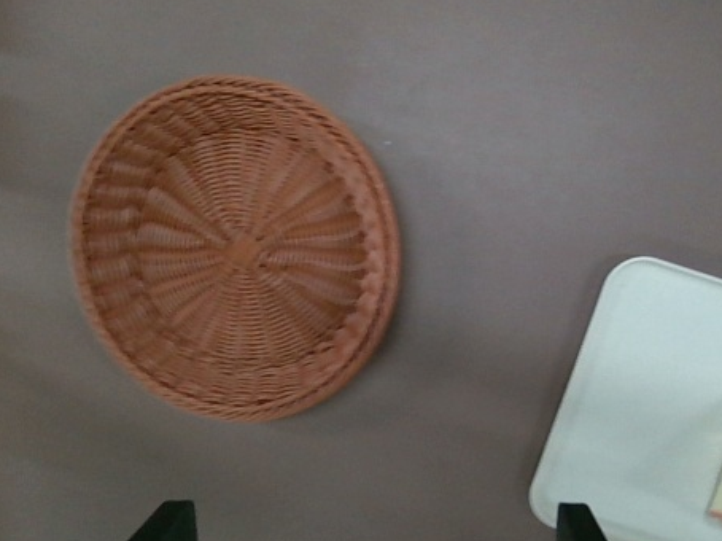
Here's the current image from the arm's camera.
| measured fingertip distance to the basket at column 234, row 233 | 449 millimeters |
